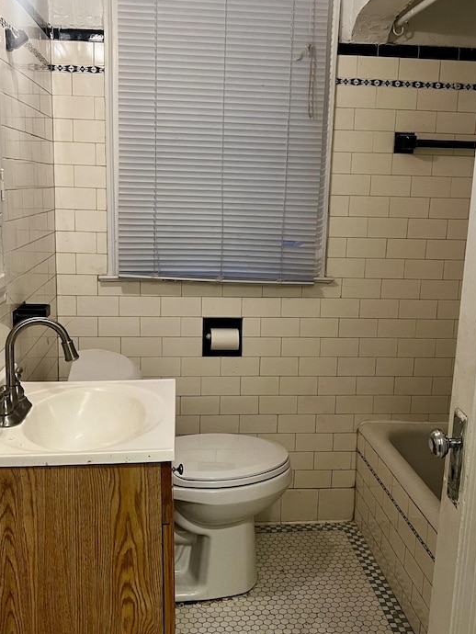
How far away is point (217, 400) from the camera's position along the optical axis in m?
2.82

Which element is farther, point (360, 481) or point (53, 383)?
point (360, 481)

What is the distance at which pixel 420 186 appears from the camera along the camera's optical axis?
2.73m

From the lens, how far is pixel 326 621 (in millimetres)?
2301

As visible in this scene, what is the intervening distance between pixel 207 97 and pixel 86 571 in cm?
182

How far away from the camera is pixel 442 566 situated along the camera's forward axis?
120 centimetres

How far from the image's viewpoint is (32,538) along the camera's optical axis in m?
1.46

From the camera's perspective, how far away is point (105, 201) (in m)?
2.63

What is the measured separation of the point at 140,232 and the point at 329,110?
0.92m

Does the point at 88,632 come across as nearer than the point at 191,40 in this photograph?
Yes

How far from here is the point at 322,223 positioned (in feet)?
8.91

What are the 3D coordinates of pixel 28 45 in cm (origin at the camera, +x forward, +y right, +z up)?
(209, -68, 88)

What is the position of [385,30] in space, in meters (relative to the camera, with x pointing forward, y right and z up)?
(2.55, 0.59, 1.14)

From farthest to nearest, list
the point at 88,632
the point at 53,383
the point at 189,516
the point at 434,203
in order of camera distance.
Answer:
the point at 434,203 > the point at 189,516 > the point at 53,383 > the point at 88,632

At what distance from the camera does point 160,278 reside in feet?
8.79

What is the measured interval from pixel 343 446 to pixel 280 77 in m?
1.61

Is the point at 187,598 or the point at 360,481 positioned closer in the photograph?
the point at 187,598

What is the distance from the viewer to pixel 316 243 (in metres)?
2.73

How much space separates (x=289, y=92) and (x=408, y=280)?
94cm

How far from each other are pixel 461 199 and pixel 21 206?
1.79 m

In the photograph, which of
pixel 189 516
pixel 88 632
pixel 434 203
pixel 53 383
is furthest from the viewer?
pixel 434 203

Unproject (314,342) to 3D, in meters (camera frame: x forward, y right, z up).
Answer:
(2.82, 0.33, -0.11)

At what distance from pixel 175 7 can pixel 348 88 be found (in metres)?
0.75
